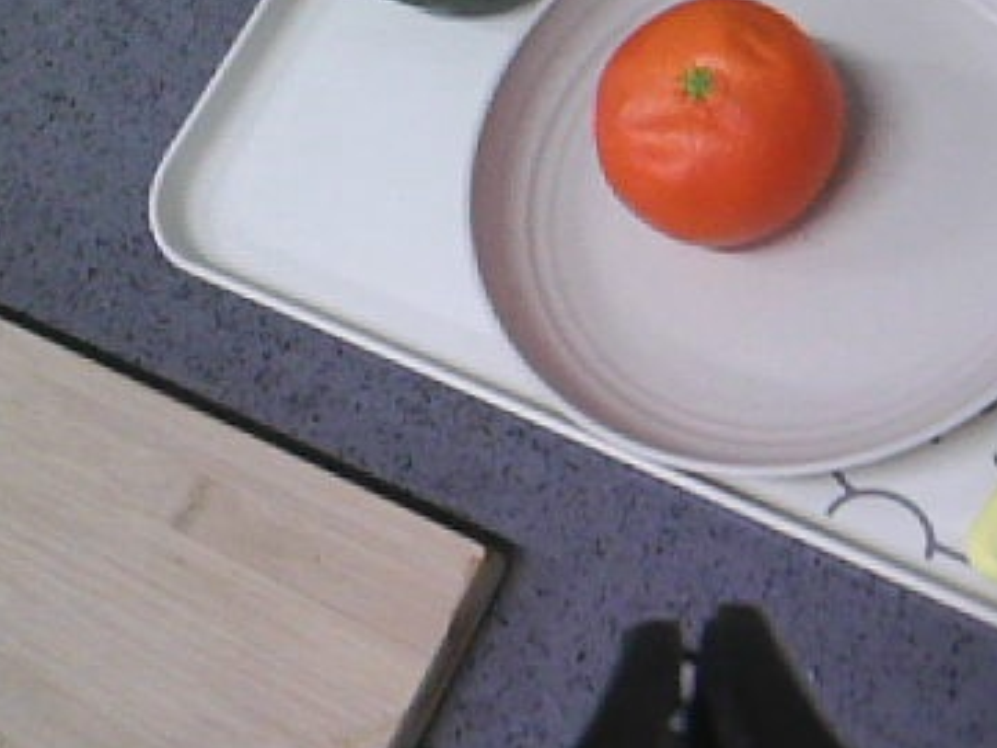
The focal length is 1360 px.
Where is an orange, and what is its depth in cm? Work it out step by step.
Pixel: (716, 122)
Edge pixels: (631, 33), (807, 209)
Apparent size = √((807 - 631)² + (209 - 33)²) = 249 px
Real size ≈ 7.0 cm
Distance from the camera = focal length · real size / apparent size = 1360 · 7.0 / 249 = 38.2 cm
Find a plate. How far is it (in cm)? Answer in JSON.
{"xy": [827, 349], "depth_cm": 39.6}
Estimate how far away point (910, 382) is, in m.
0.39
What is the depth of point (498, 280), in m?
0.41
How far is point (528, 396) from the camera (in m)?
0.41
